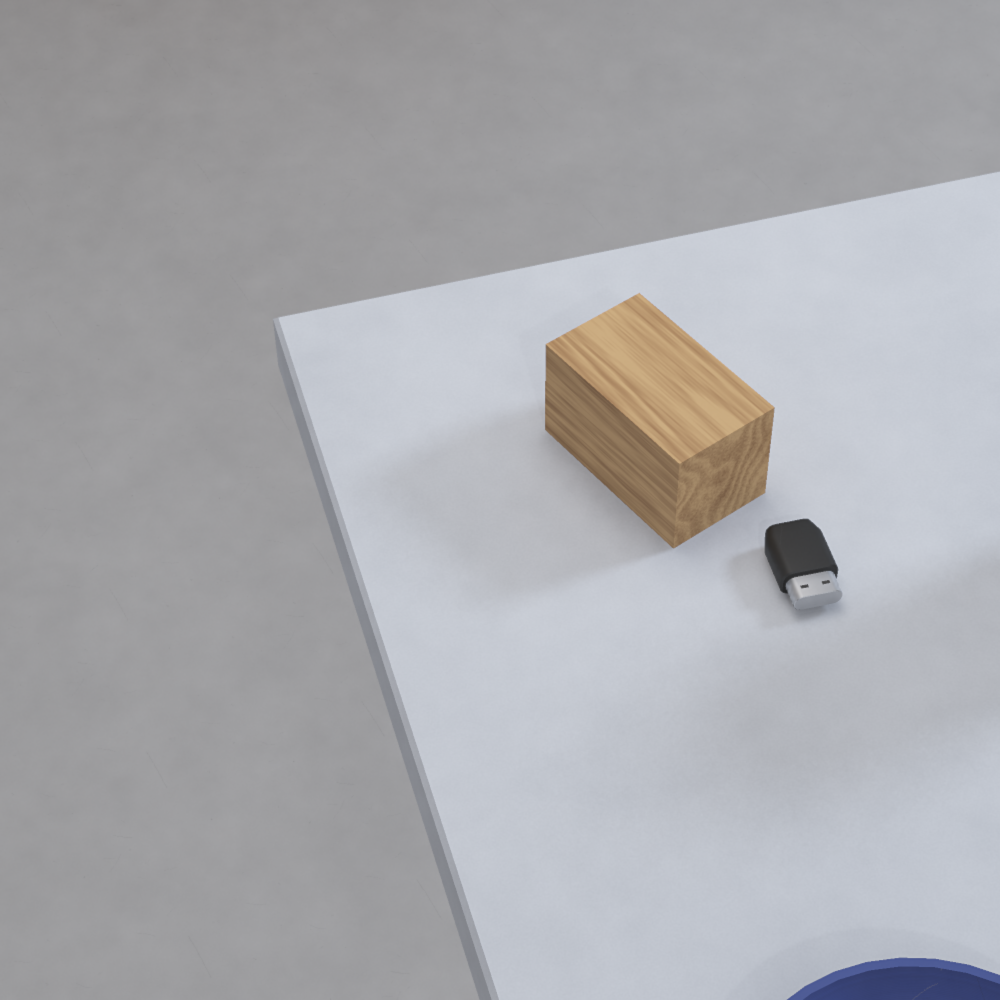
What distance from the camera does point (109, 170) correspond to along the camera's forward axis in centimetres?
236.3

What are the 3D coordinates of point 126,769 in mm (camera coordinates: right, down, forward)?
(-298, 215, 1873)

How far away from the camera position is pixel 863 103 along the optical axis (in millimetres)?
2423

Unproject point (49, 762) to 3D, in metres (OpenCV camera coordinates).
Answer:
(-0.361, 0.210, 1.878)

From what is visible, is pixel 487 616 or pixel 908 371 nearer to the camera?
pixel 487 616

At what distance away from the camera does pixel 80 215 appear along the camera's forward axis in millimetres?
2318

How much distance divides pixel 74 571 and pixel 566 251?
0.588 metres

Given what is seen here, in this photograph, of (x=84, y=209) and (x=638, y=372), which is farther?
(x=84, y=209)

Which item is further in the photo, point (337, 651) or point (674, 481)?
point (337, 651)

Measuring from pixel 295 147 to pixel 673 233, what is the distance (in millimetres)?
401

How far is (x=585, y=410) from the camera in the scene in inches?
33.79

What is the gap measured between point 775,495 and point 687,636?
0.076 meters

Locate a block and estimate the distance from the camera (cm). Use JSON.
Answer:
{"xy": [657, 419], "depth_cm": 83.3}

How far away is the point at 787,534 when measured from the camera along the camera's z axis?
0.841 meters

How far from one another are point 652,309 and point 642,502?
7.3 centimetres

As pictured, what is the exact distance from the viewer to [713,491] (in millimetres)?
846

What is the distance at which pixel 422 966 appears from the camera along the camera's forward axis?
1.750m

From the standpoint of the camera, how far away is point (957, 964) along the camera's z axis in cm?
70.4
